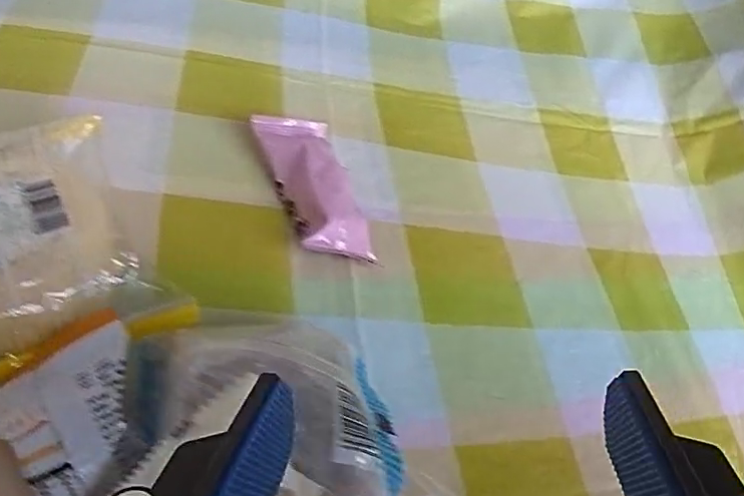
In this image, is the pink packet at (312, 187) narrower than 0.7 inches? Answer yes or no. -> No
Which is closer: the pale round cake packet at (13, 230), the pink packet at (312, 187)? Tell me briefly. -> It looks like the pale round cake packet is nearer.
